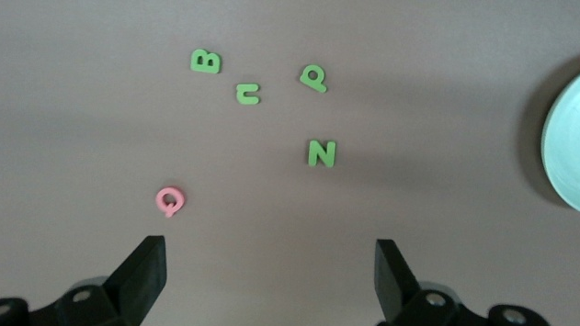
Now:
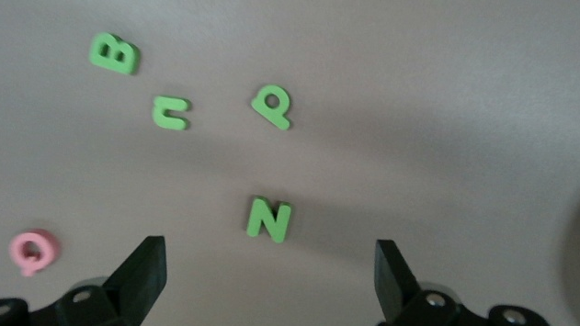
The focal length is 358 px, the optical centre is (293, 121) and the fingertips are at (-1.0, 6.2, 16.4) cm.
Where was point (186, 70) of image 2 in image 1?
[253, 64]
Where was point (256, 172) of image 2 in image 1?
[309, 123]
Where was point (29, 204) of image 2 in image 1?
[163, 169]
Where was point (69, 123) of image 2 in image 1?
[183, 112]
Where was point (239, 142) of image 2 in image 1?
[295, 106]
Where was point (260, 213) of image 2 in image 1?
[315, 149]
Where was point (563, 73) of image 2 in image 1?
[499, 25]
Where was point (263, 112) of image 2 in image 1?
[308, 83]
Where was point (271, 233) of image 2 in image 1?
[324, 161]
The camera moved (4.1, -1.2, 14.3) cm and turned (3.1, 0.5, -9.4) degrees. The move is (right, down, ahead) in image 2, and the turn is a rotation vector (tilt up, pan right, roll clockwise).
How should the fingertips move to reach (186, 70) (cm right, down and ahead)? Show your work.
Match in image 1: (253, 64)
Lens distortion: small
Corrected for the turn = (253, 64) rotated by (-3.1, -0.5, 9.4) degrees = (258, 78)
Disparity in x = 258 - 186 = 72 px
Pixels from centre = 258 - 293 = -35 px
Depth = (focal length * move right - pixels from centre * move ahead) / disparity = (358 * 4.1 - (-35) * 14.3) / 72 = (1467.8 - (-500.5)) / 72 = 1968.3 / 72 = 27.3 cm
Right of the camera = (x - centre x) * depth / focal length = (186 - 293) * 27.3 / 358 = -8.2 cm
Down from the camera = (y - centre y) * depth / focal length = (70 - 121) * 27.3 / 358 = -3.9 cm
Offset = (right, down, depth) - fingertips = (-8.2, -3.9, 27.3) - (-1.0, 6.2, 16.4) = (-7.2, -10.1, 10.9) cm
Between the fingers? no
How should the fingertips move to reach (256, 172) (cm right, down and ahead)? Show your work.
Match in image 1: (309, 123)
Lens distortion: small
Corrected for the turn = (309, 123) rotated by (-3.1, -0.5, 9.4) degrees = (304, 145)
Disparity in x = 304 - 256 = 48 px
Pixels from centre = 304 - 293 = 11 px
Depth = (focal length * move right - pixels from centre * move ahead) / disparity = (358 * 4.1 - 11 * 14.3) / 48 = (1467.8 - 157.3) / 48 = 1310.5 / 48 = 27.3 cm
Right of the camera = (x - centre x) * depth / focal length = (256 - 293) * 27.3 / 358 = -2.8 cm
Down from the camera = (y - centre y) * depth / focal length = (172 - 121) * 27.3 / 358 = 3.9 cm
Offset = (right, down, depth) - fingertips = (-2.8, 3.9, 27.3) - (-1.0, 6.2, 16.4) = (-1.8, -2.3, 10.9) cm
Between the fingers? no
